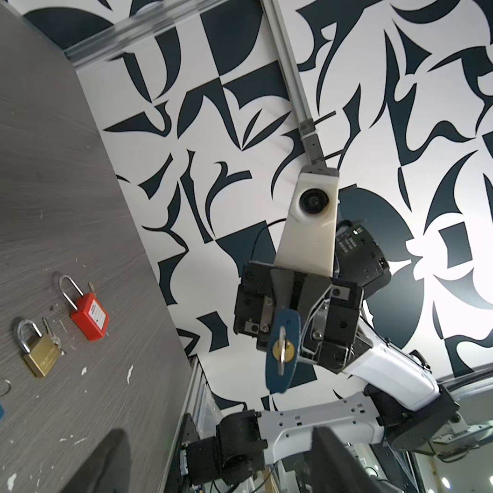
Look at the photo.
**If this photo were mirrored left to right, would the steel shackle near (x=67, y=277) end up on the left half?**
no

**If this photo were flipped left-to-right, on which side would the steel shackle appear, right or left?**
right

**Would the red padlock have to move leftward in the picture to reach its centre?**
no

